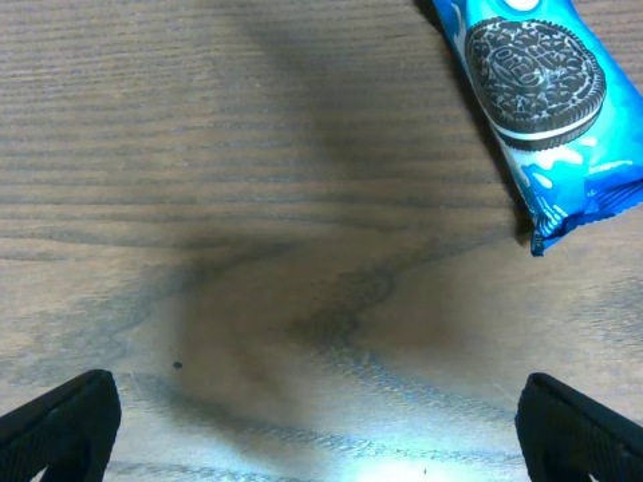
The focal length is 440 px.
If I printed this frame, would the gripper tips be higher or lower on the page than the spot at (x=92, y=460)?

higher

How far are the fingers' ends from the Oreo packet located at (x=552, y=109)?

10.7 cm

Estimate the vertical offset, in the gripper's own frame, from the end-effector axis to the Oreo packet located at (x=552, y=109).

up 5.1 cm

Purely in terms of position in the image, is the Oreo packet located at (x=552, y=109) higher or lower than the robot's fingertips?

higher

